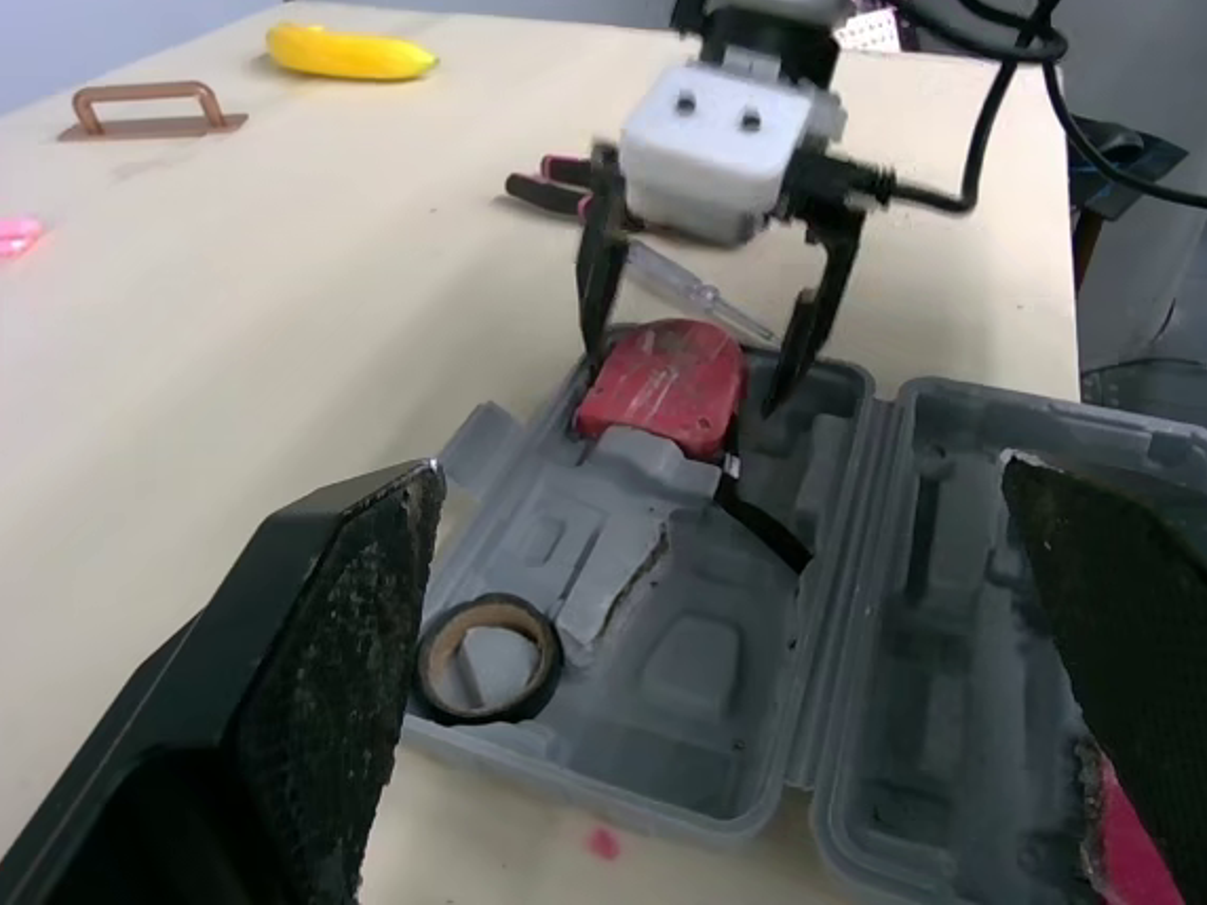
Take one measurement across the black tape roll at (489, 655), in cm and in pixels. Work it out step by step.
Real size ≈ 4.0 cm
Endpoints: (489, 593), (489, 722)
Size in pixels = 722 - 593 = 129 px
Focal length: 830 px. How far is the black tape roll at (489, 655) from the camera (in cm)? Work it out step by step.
Depth = focal length × real size / size in pixels = 830 × 4.0 / 129 = 25.7 cm
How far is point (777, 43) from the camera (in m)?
0.271
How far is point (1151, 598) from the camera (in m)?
0.074
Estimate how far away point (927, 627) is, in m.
0.250
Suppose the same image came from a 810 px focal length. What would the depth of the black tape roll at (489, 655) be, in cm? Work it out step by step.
Depth = focal length × real size / size in pixels = 810 × 4.0 / 129 = 25.1 cm
